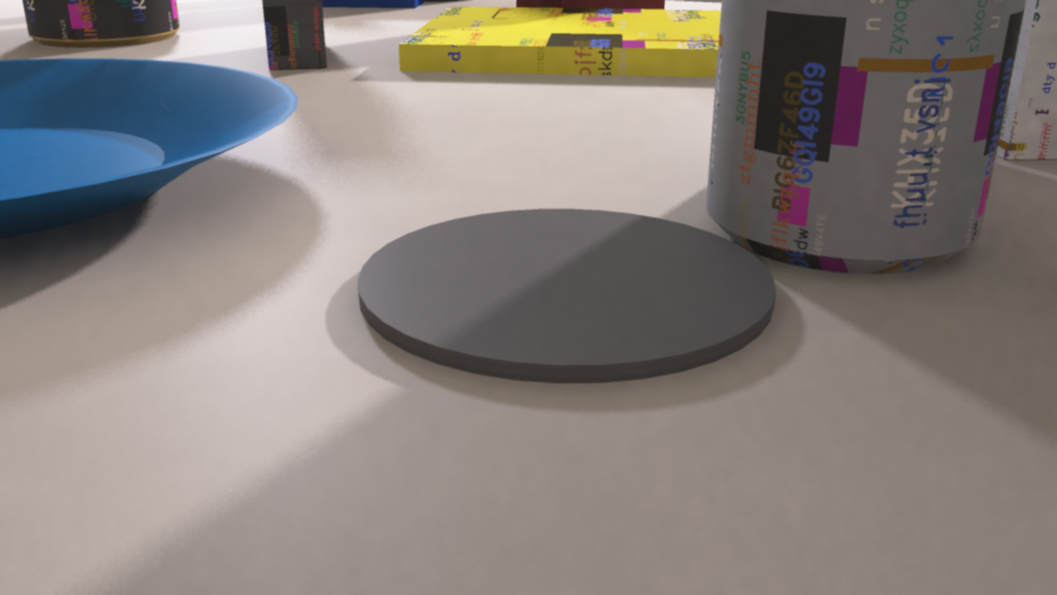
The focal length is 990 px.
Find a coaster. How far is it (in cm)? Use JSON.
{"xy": [566, 295], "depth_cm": 22.2}
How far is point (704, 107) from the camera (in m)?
0.423
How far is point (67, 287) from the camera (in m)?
0.236
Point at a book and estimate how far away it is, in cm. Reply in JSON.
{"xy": [566, 42], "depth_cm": 50.1}
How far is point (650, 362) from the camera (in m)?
0.193
